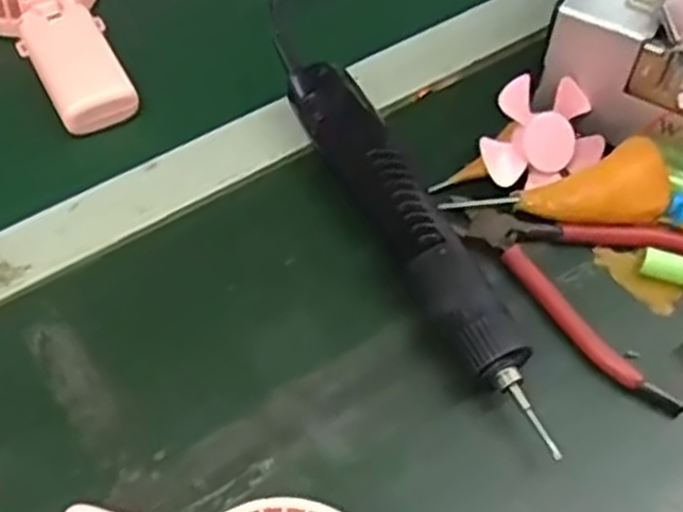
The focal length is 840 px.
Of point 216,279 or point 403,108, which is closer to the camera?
point 216,279

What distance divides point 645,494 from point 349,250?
177mm

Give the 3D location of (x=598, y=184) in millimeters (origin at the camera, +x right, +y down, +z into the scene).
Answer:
(130, -36, 429)

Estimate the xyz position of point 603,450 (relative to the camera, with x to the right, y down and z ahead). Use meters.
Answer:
(0.116, 0.086, 0.374)

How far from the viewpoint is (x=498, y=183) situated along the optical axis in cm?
44.3

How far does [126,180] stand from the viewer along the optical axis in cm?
45.5

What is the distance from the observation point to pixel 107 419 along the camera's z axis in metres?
0.380

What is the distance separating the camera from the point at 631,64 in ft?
1.424

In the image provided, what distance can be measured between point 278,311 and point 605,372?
0.160 m

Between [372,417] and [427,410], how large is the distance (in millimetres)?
25

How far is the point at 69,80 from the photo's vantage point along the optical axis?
1.610 feet

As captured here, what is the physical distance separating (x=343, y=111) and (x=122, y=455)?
0.206m

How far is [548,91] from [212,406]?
0.819ft

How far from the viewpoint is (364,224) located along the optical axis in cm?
43.1

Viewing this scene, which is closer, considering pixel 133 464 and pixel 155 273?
pixel 133 464

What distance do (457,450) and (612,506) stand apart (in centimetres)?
6.9

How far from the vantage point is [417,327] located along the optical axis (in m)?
0.399

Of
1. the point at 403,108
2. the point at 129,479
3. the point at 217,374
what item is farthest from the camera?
the point at 403,108

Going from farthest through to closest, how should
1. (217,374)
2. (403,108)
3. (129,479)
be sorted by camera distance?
1. (403,108)
2. (217,374)
3. (129,479)

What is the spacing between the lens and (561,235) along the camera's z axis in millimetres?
438

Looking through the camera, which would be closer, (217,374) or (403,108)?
(217,374)

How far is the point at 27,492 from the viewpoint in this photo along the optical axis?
35.5cm

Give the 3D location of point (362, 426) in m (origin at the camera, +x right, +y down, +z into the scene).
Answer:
(0.010, 0.078, 0.382)
